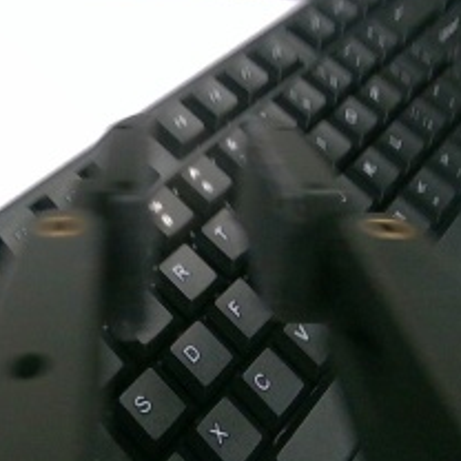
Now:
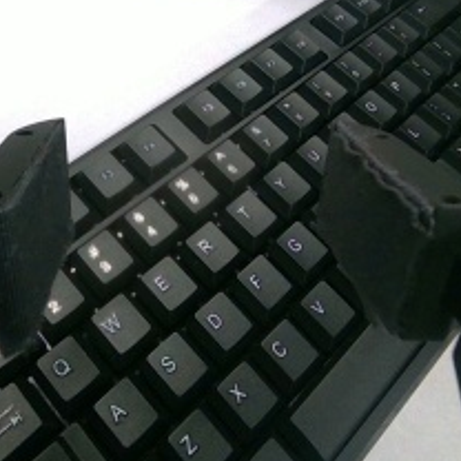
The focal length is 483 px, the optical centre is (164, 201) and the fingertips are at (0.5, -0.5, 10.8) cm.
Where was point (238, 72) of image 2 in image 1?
[213, 82]
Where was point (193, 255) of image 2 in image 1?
[169, 282]
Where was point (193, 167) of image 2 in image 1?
[167, 186]
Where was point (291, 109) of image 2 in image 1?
[268, 121]
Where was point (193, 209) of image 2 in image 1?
[167, 232]
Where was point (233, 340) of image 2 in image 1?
[213, 374]
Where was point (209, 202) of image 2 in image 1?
[184, 224]
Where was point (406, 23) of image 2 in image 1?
[385, 27]
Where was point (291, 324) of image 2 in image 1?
[274, 353]
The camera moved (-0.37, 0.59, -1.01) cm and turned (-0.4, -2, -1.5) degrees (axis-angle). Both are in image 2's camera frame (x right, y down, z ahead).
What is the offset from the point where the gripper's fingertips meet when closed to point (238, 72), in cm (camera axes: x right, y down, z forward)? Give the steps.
Same point in image 1: (213, 82)
Lens distortion: small
With the camera's turn undone = (213, 82) rotated by (0.4, 2, 1.5) degrees = (233, 79)
Parallax in y = 79 − 72 = 7 px, too small to triangulate
Estimated depth ≈ 19.1 cm
Right of the camera = (x − centre x) × depth / focal length = (238 − 164) × 19.1 / 483 = 2.9 cm
Down from the camera = (y − centre y) × depth / focal length = (72 − 201) × 19.1 / 483 = -5.1 cm
Offset = (right, down, depth) − fingertips = (2.9, -5.1, 19.1) − (0.5, -0.5, 10.8) = (2.4, -4.6, 8.3) cm
Between the fingers? no
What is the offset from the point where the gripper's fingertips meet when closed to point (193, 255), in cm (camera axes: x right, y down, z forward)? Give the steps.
Same point in image 1: (169, 282)
Lens distortion: small
With the camera's turn undone = (169, 282) rotated by (0.4, 2, 1.5) degrees = (184, 279)
Parallax in y = 279 − 255 = 24 px
Pixels from centre = 279 − 201 = 78 px
Depth = (focal length × move down − pixels from centre × move ahead) / parallax = (483 × 0.59 − 78 × (-1.01)) / 24 = (284.97 − (-78.78)) / 24 = 363.75 / 24 = 15.2 cm
Right of the camera = (x − centre x) × depth / focal length = (193 − 164) × 15.2 / 483 = 0.9 cm
Down from the camera = (y − centre y) × depth / focal length = (255 − 201) × 15.2 / 483 = 1.7 cm
Offset = (right, down, depth) − fingertips = (0.9, 1.7, 15.2) − (0.5, -0.5, 10.8) = (0.4, 2.2, 4.4) cm
Between the fingers? no
